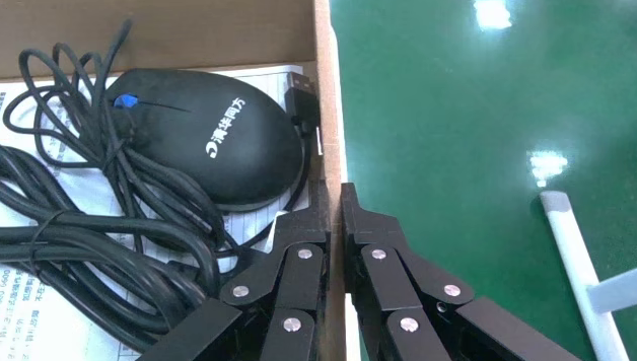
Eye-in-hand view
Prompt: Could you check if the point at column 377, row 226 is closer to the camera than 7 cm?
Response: No.

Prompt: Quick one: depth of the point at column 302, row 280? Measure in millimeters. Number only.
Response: 102

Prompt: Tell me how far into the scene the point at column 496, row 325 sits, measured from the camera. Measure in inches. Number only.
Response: 3.5

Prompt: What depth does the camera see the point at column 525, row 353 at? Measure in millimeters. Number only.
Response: 81

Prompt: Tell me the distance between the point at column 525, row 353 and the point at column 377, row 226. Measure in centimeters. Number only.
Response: 5.5

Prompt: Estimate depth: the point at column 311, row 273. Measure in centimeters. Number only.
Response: 10.6

